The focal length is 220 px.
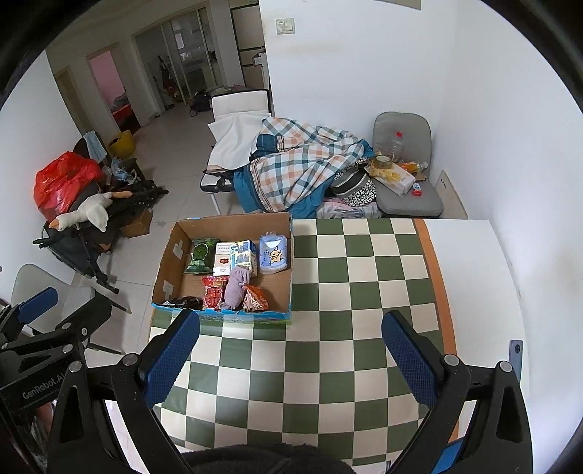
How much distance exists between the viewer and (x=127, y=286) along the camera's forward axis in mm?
1466

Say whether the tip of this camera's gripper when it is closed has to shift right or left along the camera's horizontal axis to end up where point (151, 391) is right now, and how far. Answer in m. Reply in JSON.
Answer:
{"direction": "left", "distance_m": 0.054}

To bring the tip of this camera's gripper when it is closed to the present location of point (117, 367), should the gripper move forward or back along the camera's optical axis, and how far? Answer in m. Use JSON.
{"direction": "back", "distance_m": 0.070}

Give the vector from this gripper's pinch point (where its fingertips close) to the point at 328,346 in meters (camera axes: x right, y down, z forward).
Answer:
(0.090, 0.196, 0.361)

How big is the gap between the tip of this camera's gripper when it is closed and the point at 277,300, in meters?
0.438

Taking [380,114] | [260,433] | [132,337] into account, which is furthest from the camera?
[132,337]

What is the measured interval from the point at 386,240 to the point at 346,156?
0.643m

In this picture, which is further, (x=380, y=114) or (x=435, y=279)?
(x=380, y=114)

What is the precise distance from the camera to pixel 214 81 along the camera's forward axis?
3.171 m

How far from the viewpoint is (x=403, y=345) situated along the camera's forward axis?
0.088 metres

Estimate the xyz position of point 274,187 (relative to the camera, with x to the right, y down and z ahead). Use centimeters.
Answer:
(-8.2, -31.7, 116.7)

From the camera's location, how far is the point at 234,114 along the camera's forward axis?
127.6cm

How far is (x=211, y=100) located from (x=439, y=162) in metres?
1.524

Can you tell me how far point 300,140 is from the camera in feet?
3.824

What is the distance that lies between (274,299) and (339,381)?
0.851ft

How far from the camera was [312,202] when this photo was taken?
1.173 meters

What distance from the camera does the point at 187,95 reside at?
11.458ft

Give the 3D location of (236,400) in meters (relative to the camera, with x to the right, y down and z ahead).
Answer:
(-0.125, 0.361, 0.431)

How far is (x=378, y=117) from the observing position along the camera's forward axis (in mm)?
1067

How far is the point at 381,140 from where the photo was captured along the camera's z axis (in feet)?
3.736

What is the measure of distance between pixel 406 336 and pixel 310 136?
51.04 inches

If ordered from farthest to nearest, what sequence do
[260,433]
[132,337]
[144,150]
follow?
[144,150], [132,337], [260,433]

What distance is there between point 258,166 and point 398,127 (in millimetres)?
850

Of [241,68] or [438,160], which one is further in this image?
[241,68]

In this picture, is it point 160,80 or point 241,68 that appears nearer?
point 241,68

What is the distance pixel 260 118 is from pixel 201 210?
3.099 ft

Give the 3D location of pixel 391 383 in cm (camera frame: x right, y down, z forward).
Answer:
(24.0, 31.9, 41.9)
